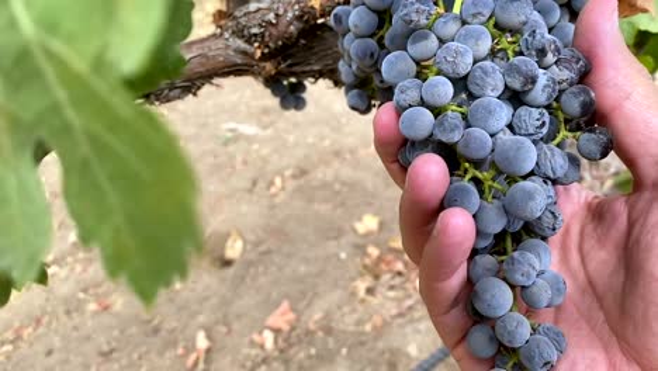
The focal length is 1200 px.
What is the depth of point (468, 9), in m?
0.410
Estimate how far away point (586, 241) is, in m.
0.512
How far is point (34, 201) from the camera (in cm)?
23.5
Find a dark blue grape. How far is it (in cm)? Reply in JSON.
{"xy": [515, 155], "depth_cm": 40.1}
